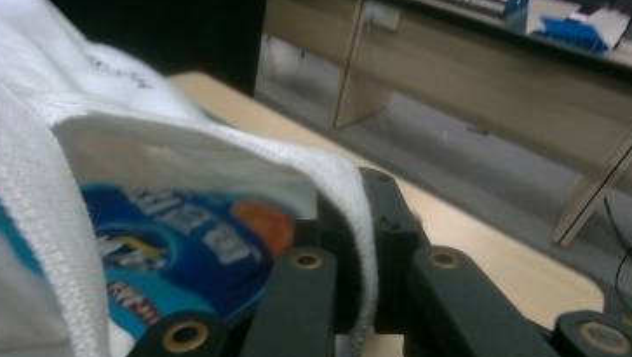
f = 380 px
### Which is farther away in this picture, the surface at (x=594, y=175) or the surface at (x=611, y=225)? Return JSON.
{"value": "surface at (x=611, y=225)"}

### Based on this photo, what's the distance between the surface at (x=533, y=241) and the surface at (x=523, y=188), in metres? Return JSON.
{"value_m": 0.42}

### Find the depth of the surface at (x=220, y=40). Report lengths in metres. Return JSON.
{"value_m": 1.56}

### Tell me how far into the scene the surface at (x=533, y=241) sits, measured from the camera. Report lengths in metres. Return JSON.
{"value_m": 1.66}

### What's the range from the camera to the surface at (x=336, y=49), in metres? Return JSON.
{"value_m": 1.90}

